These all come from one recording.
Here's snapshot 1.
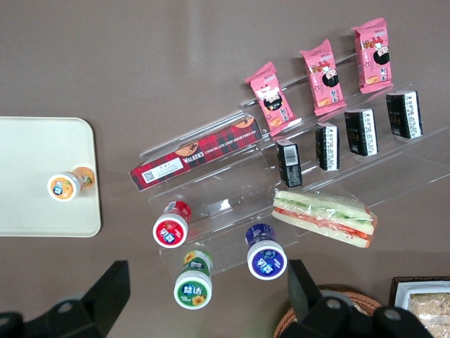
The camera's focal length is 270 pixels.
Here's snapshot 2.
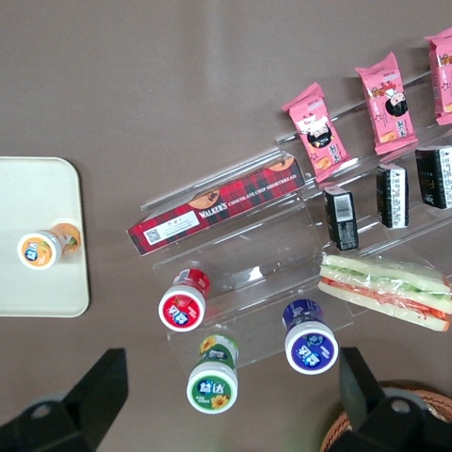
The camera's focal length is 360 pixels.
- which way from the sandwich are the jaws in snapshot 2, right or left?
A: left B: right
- A: left
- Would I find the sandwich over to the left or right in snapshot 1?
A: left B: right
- B: right
